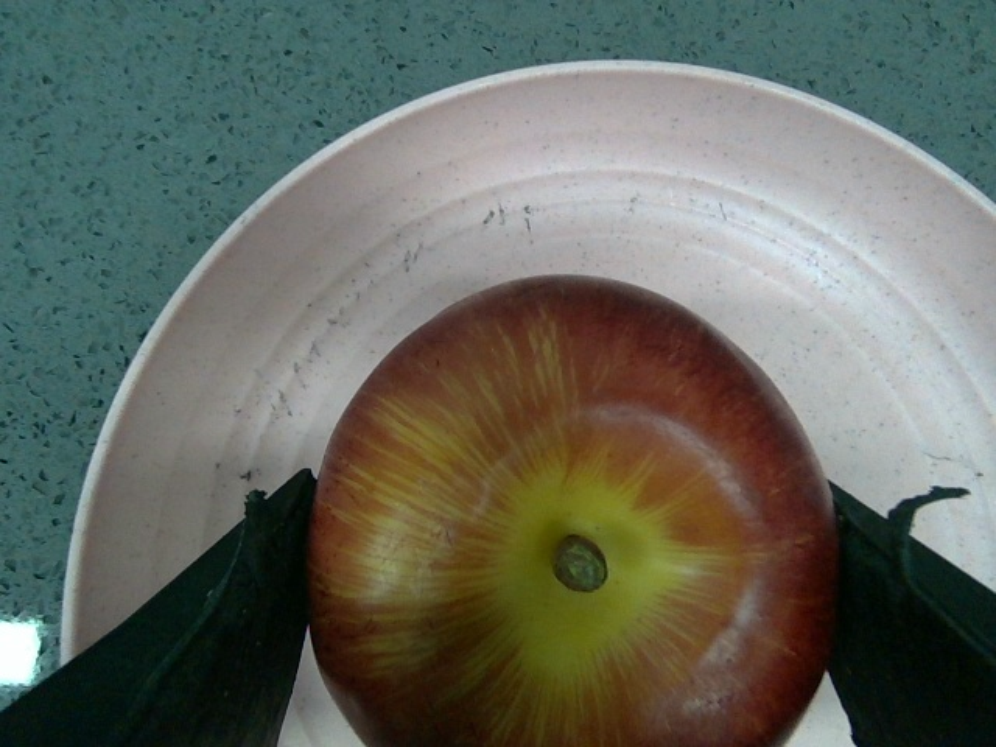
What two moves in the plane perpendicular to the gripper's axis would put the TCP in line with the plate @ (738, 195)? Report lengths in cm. It's 5.0cm to the right and 3.0cm up.
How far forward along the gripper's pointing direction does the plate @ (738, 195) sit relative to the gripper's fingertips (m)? Around 0.077m to go.
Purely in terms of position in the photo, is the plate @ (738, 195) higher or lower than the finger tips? The plate @ (738, 195) is higher in the photo.
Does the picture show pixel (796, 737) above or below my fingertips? Pixel (796, 737) appears below the fingertips in the picture.
